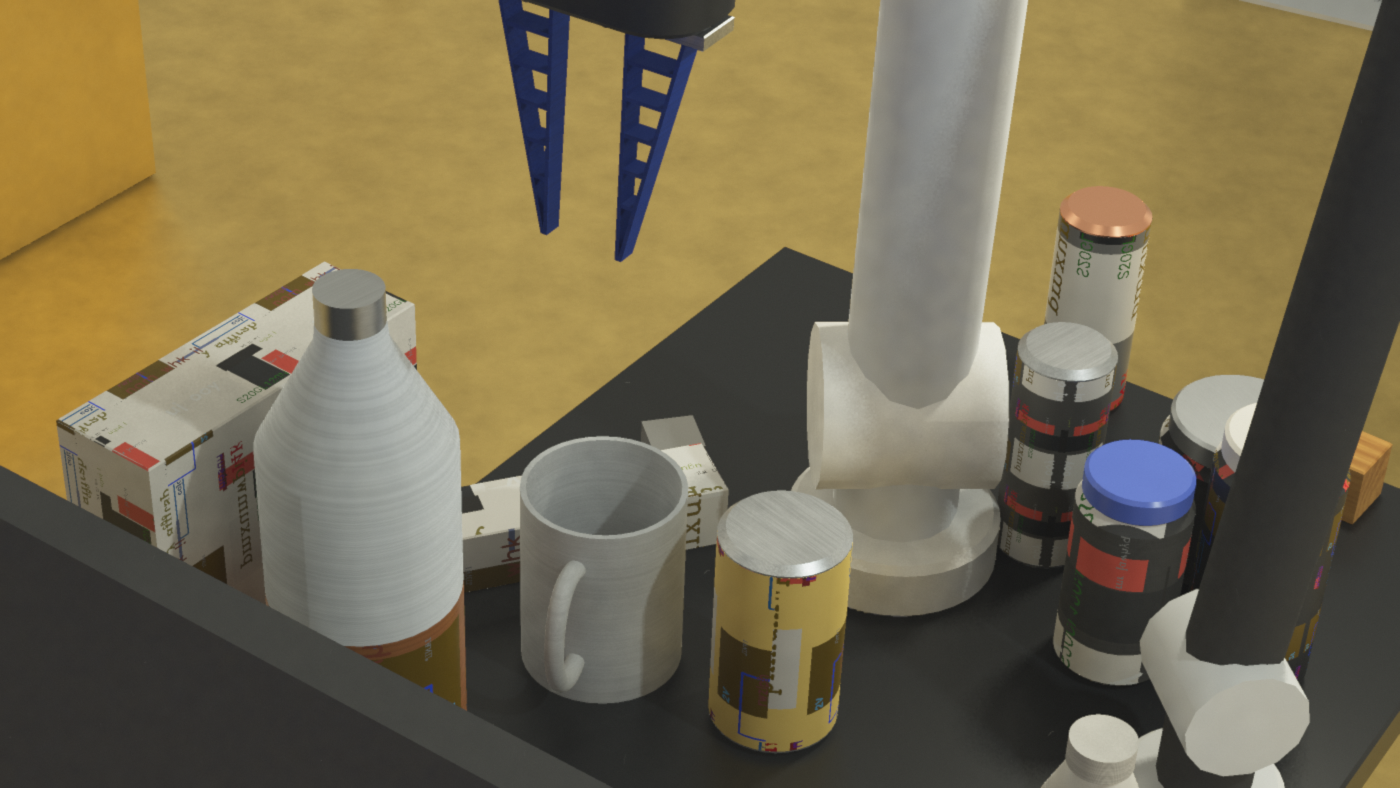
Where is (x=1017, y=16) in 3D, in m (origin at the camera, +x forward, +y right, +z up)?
(1.175, 0.146, 0.174)

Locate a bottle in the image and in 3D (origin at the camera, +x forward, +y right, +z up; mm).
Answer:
(365,495), at (1057, -139, -42)

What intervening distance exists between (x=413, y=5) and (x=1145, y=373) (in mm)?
1136

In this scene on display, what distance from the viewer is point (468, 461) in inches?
97.29

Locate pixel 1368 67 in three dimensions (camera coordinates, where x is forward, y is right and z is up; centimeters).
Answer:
(100.8, 26.5, 12.9)

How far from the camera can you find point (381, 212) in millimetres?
2840

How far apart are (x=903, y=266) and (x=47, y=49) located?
64.86 inches

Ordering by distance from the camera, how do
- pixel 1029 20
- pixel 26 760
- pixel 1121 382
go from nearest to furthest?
pixel 26 760 < pixel 1121 382 < pixel 1029 20

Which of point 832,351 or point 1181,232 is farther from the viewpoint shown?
point 1181,232

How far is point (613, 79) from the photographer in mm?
3110

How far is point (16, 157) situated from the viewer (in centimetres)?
269.2

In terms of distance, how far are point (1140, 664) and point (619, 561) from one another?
281 millimetres

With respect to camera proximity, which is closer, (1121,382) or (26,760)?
(26,760)

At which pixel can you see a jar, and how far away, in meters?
(1123, 557), 1.274 meters

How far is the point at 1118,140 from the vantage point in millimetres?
3031

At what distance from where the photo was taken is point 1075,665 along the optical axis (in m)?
1.33

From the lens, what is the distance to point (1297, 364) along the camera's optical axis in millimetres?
1074

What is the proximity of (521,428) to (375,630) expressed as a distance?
142.2cm

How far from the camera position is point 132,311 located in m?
2.66
